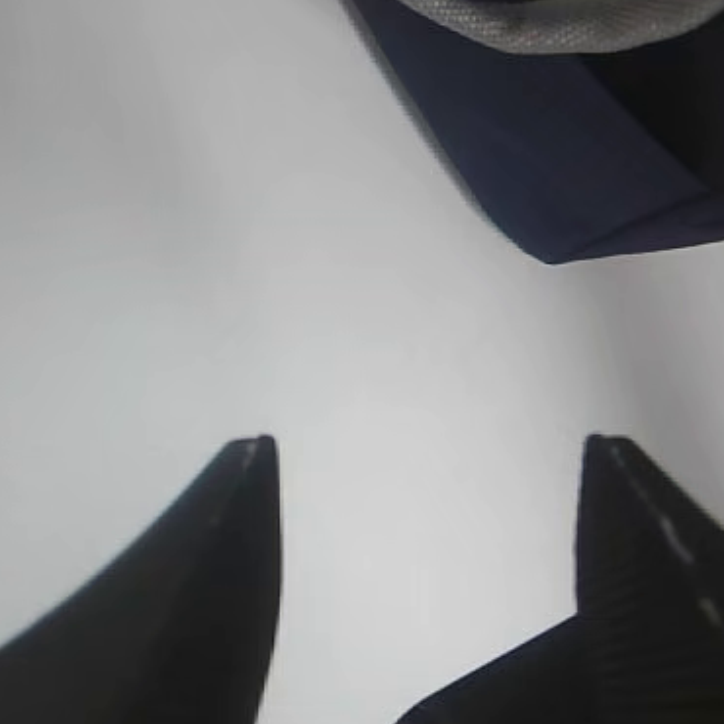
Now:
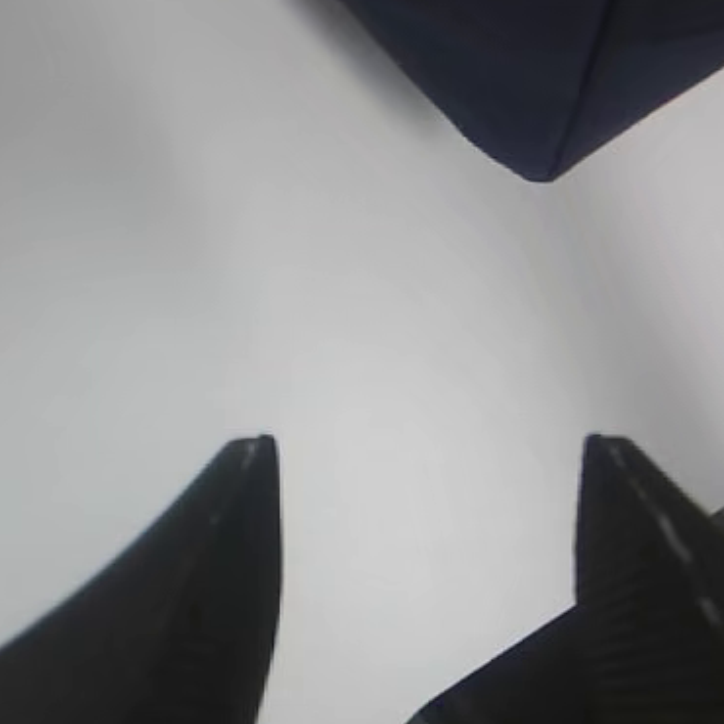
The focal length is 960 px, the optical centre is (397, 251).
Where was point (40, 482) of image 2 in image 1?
[59, 460]
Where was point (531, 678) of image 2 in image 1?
[519, 700]
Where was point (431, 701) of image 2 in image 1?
[418, 714]
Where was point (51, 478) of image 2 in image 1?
[71, 458]
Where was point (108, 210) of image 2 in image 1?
[149, 205]
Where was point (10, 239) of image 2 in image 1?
[54, 225]
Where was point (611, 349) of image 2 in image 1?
[622, 382]
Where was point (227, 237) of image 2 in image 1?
[259, 241]
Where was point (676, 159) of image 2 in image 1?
hidden
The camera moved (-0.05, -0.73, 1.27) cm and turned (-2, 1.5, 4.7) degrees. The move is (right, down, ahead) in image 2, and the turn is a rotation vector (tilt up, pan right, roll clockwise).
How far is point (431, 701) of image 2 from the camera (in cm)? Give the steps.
In image 1: (418, 714)
Lens distortion: small
Without the rotation = (418, 714) rotated by (2, -1.5, -4.7) degrees = (429, 671)
Parallax in y = 671 - 701 = -30 px
Pixels from centre = 671 - 251 = 420 px
Depth = (focal length * move down - pixels from centre * move ahead) / parallax = (960 * (-0.73) - 420 * 1.27) / (-30) = (-700.8 - 533.4) / (-30) = -1234.2 / (-30) = 41.1 cm
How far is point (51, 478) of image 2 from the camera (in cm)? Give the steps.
In image 1: (71, 458)
Lens distortion: small
Without the rotation = (71, 458) rotated by (2, -1.5, -4.7) degrees = (62, 452)
Parallax in y = 452 - 478 = -26 px
Pixels from centre = 452 - 251 = 201 px
Depth = (focal length * move down - pixels from centre * move ahead) / parallax = (960 * (-0.73) - 201 * 1.27) / (-26) = (-700.8 - 255.27) / (-26) = -956.07 / (-26) = 36.8 cm
